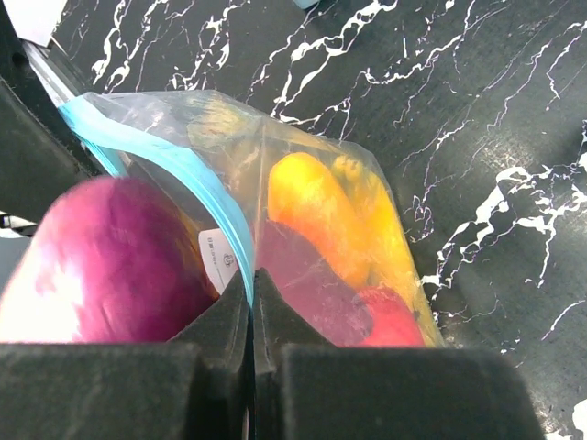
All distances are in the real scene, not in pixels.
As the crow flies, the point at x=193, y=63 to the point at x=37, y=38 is 30 centimeters.
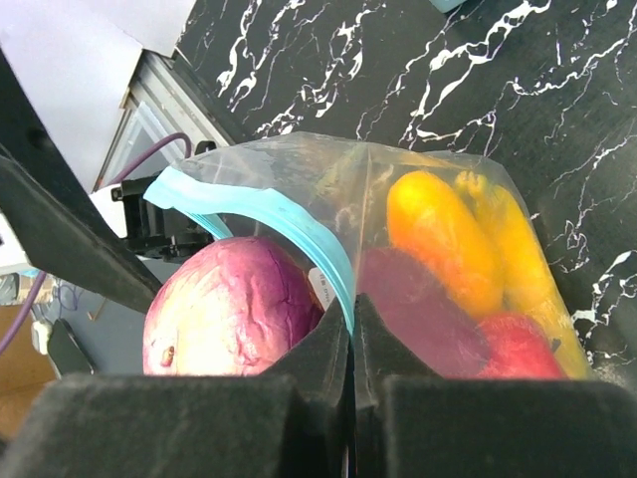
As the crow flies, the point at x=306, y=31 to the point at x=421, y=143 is 19 centimeters.
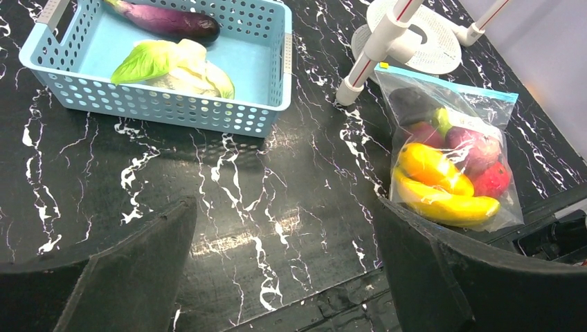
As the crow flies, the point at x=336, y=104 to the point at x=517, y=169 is 38 centimeters.
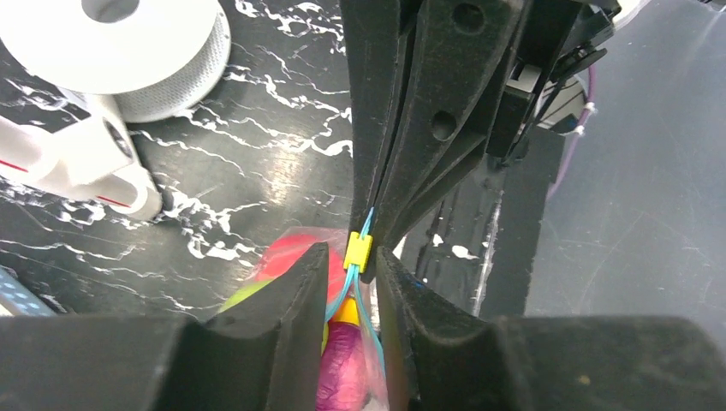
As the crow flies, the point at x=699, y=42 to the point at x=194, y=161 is 69 centimeters.
